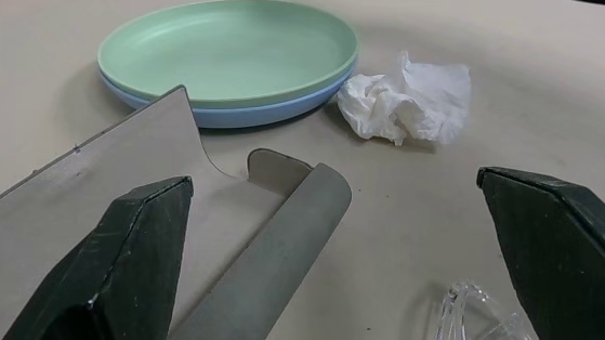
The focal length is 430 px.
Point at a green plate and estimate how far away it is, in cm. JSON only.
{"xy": [239, 53], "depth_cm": 34.7}
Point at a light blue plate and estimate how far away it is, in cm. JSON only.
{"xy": [251, 116], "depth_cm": 25.5}
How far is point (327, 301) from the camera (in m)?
0.17
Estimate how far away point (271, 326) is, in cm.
14.9
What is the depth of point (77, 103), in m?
0.28
